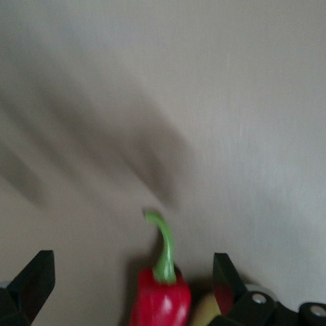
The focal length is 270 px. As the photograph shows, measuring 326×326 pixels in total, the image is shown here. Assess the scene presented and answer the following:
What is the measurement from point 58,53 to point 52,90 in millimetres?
23

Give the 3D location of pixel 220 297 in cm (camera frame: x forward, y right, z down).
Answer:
(13.3, 2.9, 6.6)

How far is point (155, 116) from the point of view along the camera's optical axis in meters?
0.175

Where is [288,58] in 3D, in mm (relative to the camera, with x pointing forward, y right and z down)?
(168, 76, -64)

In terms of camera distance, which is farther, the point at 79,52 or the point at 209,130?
the point at 209,130

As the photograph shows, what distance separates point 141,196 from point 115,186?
0.020m

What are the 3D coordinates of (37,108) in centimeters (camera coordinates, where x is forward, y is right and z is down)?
(16.9, -8.1, -3.5)

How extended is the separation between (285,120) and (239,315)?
0.430ft

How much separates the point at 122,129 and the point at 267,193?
0.113 m

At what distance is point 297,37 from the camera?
0.164m

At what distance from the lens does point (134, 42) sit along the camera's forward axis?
160 mm

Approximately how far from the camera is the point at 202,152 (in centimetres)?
18.5

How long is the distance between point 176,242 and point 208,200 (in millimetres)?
43

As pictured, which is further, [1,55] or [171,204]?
[171,204]

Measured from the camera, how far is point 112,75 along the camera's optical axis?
16.5 centimetres

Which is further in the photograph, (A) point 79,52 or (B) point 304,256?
(B) point 304,256

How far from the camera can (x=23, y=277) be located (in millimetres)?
116

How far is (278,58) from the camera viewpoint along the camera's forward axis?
168 millimetres

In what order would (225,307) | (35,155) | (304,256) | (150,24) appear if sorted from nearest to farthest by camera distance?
(225,307), (150,24), (35,155), (304,256)

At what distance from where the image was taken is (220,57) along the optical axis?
0.543 ft

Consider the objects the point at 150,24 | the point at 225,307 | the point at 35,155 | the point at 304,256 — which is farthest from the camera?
the point at 304,256

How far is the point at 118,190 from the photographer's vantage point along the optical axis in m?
0.191

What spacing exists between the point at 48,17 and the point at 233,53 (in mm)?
111
